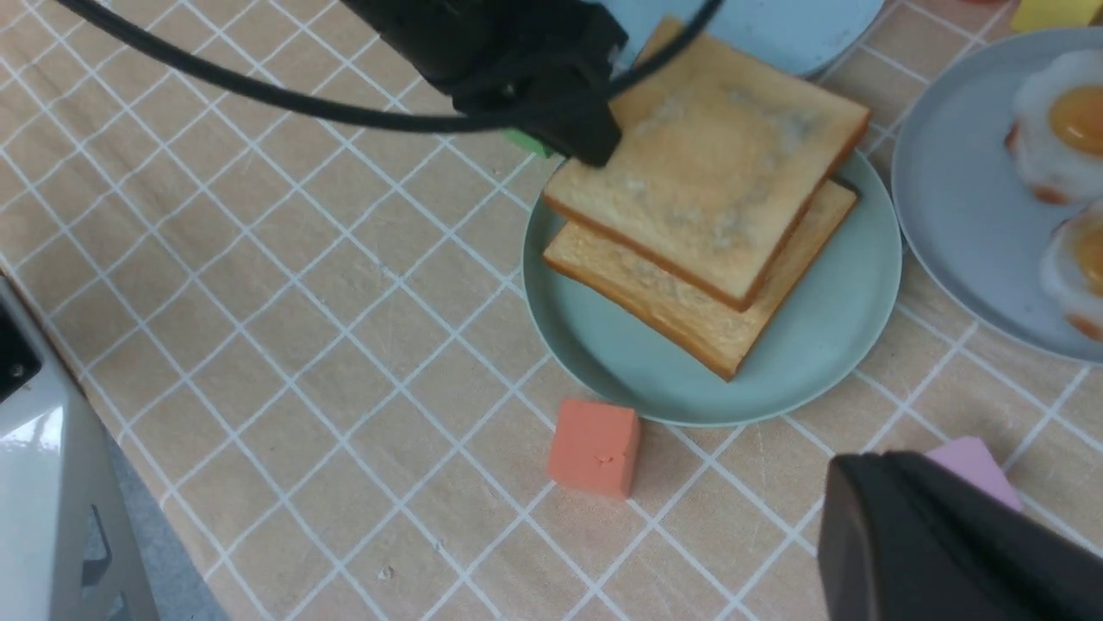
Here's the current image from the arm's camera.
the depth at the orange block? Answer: 35.1 cm
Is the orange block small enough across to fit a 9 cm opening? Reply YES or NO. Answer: YES
